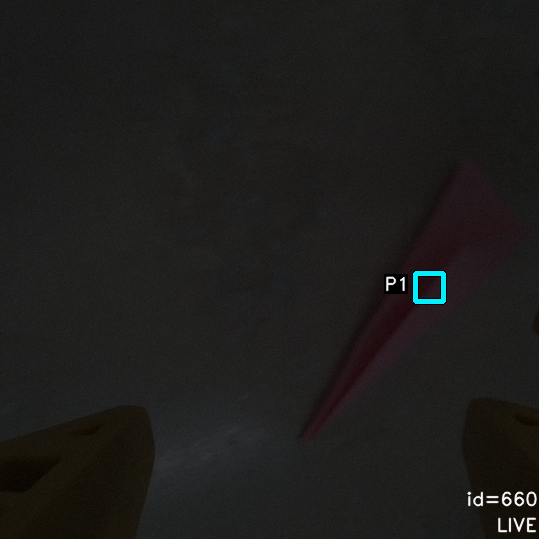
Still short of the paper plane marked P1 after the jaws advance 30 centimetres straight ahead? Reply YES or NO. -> NO
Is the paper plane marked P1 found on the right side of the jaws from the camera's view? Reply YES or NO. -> YES
